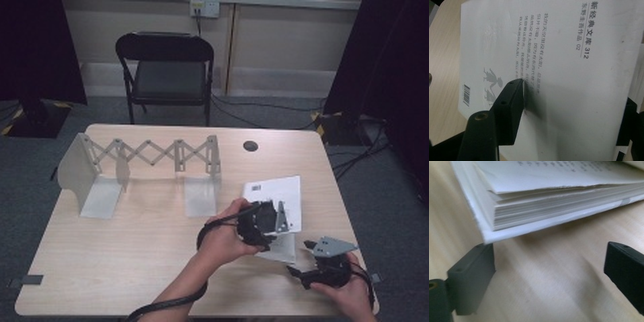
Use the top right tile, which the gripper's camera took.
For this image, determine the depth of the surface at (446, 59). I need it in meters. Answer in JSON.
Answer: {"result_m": 0.332}
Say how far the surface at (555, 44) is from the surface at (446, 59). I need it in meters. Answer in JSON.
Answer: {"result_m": 0.329}
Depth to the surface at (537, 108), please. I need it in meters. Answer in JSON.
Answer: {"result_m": 0.097}
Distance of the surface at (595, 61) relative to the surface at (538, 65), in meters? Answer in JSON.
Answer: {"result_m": 0.036}
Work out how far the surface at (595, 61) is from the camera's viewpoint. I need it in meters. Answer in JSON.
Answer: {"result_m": 0.065}
